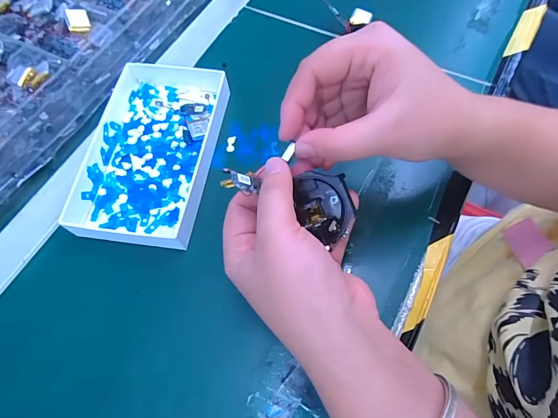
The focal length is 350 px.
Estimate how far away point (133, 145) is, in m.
0.301
